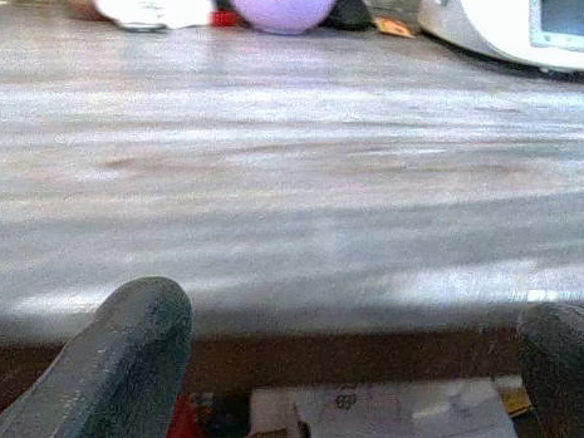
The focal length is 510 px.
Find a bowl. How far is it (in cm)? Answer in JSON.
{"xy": [279, 6], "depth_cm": 58.9}
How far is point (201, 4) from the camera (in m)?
0.611
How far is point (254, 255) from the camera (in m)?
0.224
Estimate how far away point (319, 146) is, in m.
0.328
